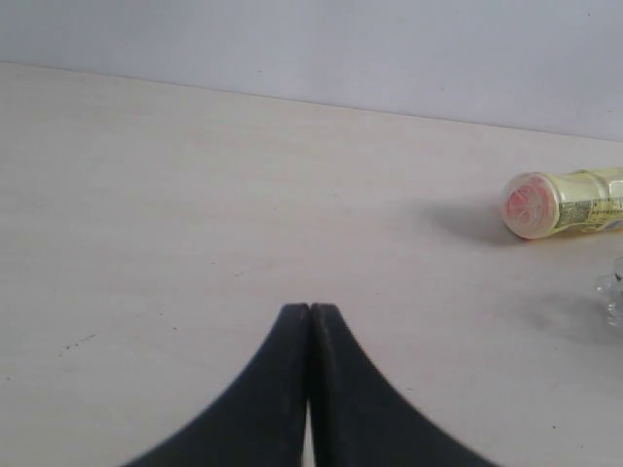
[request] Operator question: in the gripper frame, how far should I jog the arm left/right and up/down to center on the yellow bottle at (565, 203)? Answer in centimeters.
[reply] right 22.7, then down 7.4
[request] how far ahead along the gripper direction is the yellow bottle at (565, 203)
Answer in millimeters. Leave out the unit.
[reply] 308
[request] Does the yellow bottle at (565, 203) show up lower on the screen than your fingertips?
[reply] no
